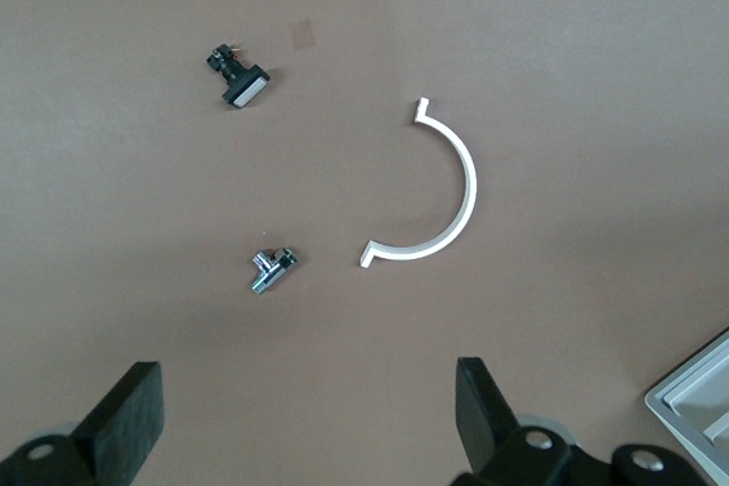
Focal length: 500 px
quick check: the white curved strip left or right of the tool tip
Answer: Right, no doubt.
